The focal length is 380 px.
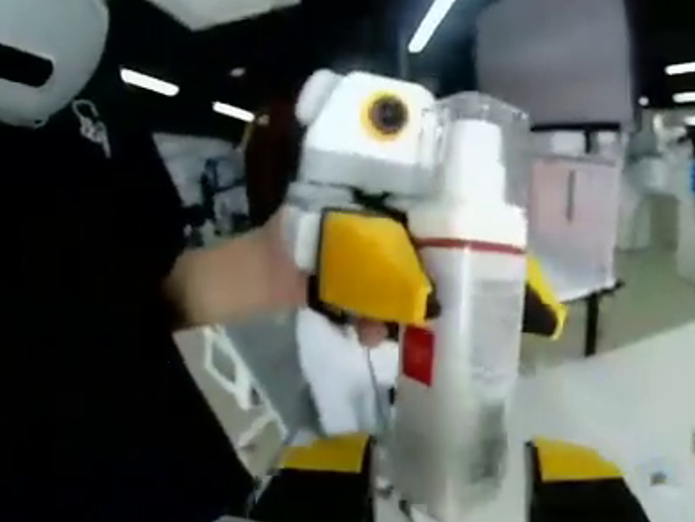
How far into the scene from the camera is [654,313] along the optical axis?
1.956 meters

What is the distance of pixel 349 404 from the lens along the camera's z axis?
812mm

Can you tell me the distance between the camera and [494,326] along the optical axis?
88mm

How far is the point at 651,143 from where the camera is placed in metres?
3.560

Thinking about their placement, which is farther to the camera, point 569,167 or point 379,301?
point 569,167

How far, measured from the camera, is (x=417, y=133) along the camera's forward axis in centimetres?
18.7

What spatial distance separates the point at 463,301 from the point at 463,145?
4.4 cm

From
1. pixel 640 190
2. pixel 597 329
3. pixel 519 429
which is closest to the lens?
pixel 519 429

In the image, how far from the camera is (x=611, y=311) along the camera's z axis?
2.179m

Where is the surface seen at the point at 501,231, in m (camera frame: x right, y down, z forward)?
(0.040, -0.008, 0.093)

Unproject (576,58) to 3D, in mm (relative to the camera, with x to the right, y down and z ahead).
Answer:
(373, -366, 504)

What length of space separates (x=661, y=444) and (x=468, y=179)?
0.540 metres

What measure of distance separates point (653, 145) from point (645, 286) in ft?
8.456

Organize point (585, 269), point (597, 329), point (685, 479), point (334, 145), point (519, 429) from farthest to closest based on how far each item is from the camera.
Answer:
1. point (597, 329)
2. point (585, 269)
3. point (519, 429)
4. point (685, 479)
5. point (334, 145)

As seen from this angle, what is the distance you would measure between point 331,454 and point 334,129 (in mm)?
150

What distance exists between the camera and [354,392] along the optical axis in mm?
801

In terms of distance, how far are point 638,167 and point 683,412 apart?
3430mm

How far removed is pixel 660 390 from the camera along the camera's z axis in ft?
1.466

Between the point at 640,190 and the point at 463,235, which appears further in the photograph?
the point at 640,190

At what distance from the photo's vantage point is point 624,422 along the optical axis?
0.417 m

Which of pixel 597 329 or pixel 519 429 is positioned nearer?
pixel 519 429

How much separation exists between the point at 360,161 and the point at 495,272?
118mm

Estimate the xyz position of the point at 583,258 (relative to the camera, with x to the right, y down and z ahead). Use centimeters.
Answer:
(48.1, -0.7, 67.3)
